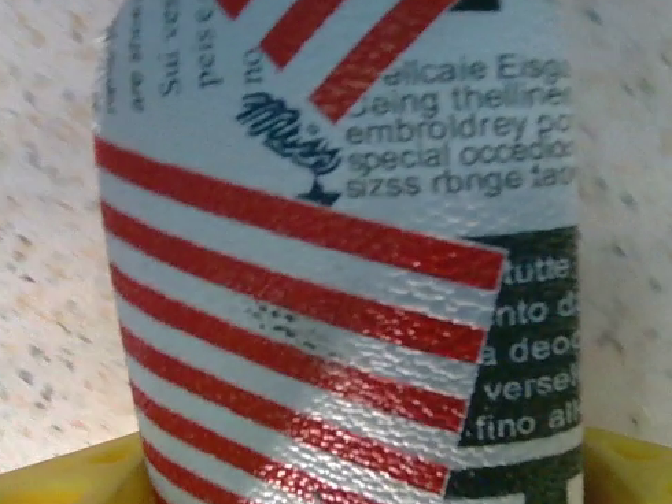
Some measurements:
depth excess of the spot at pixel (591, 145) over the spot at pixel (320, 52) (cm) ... 3
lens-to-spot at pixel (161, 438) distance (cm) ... 7
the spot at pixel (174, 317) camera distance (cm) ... 7
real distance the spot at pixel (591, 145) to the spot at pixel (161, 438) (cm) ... 8
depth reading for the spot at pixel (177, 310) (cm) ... 6
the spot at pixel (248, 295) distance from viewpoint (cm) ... 6
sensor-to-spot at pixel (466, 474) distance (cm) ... 6
